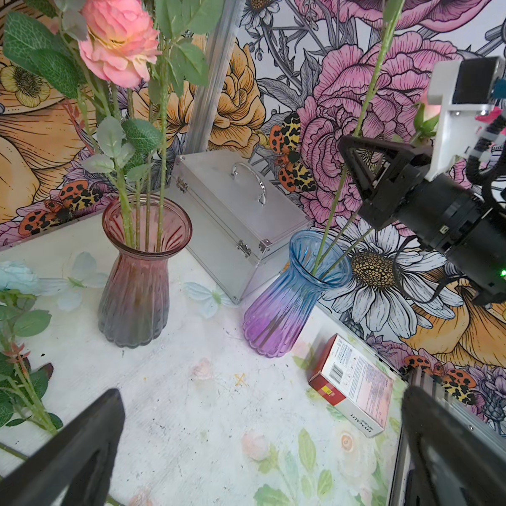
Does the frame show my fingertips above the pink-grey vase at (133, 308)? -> no
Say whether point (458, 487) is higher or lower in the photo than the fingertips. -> lower
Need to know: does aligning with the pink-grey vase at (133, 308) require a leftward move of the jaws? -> yes
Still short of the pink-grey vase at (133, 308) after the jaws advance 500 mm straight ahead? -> no
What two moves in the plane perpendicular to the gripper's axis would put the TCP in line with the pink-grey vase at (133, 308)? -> left: 182 mm, down: 160 mm
